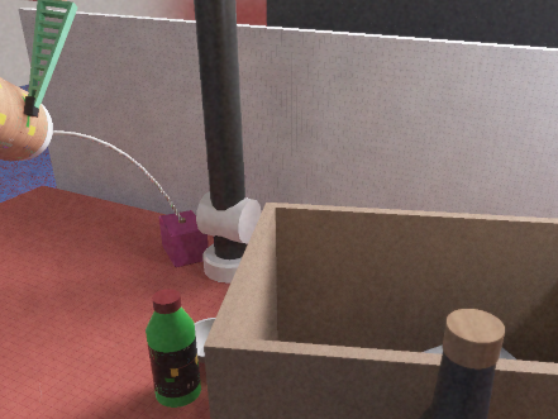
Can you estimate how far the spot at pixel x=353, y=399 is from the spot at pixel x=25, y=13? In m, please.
1.080
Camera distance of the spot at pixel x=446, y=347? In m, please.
0.289
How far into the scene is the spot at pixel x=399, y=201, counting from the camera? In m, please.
0.924
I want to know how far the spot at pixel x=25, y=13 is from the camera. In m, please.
1.166
